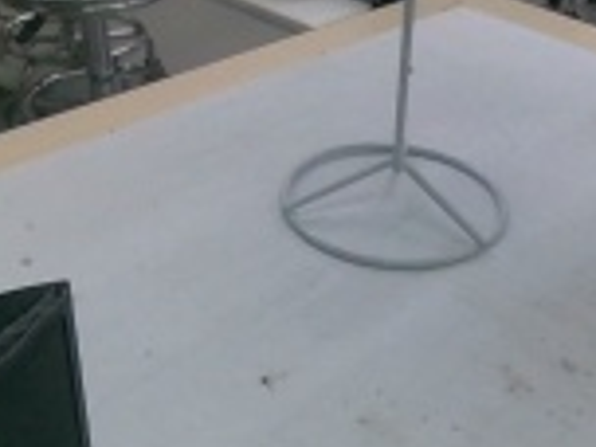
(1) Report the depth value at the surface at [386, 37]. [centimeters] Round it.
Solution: 76
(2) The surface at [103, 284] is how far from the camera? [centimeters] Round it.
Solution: 45
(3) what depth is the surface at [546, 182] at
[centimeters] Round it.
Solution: 55
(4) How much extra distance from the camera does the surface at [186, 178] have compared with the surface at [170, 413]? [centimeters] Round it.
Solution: 17
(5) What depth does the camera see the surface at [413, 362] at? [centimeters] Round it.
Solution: 41
